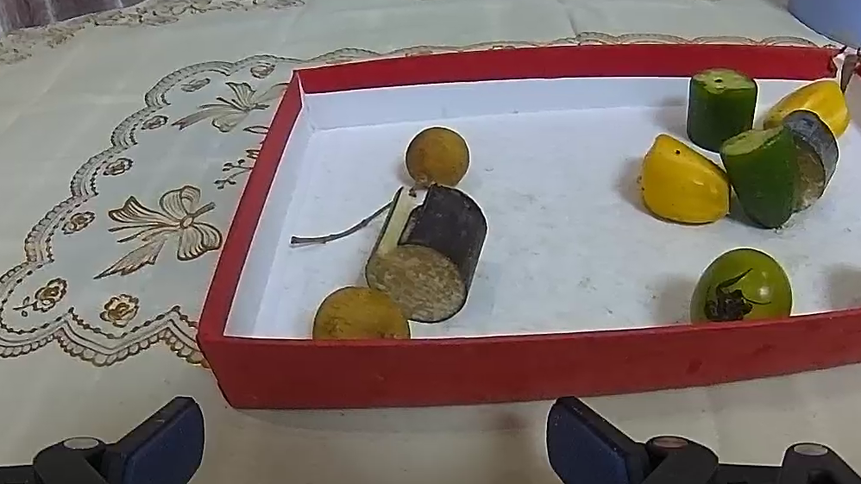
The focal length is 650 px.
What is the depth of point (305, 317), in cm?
22.7
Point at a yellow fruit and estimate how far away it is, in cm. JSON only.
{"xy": [681, 186], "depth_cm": 23.2}
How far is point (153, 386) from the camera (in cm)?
21.0
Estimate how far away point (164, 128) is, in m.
0.373
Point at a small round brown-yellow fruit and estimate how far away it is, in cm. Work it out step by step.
Location: (355, 311)
Edge pixels: (316, 313), (403, 313)
Apparent size = 403 - 316 = 87 px
True size ~ 2.6 cm
Depth = focal length * true size / apparent size = 650 * 2.6 / 87 = 19.4 cm
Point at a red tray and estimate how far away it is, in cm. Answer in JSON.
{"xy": [537, 365], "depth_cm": 17.1}
